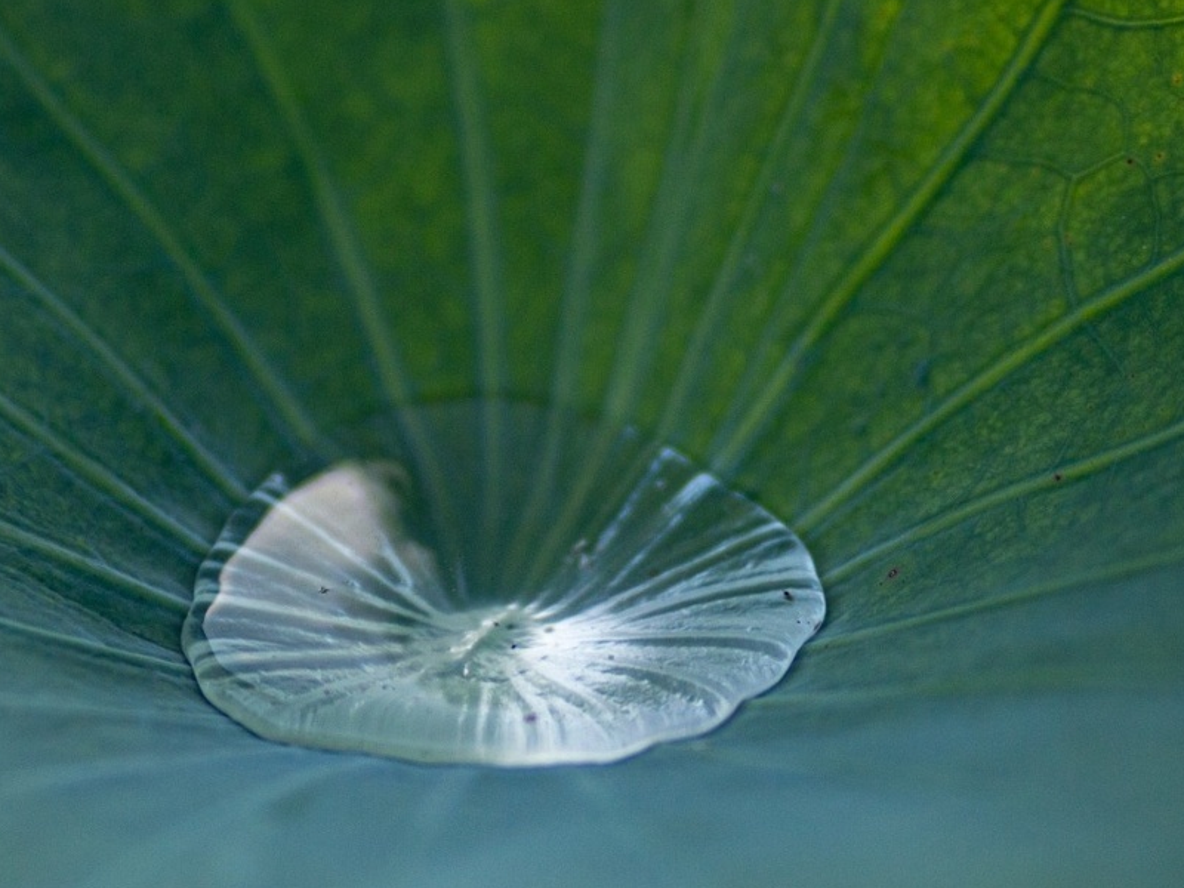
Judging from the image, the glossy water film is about 59 mm long.
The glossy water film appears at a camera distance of 245 mm.
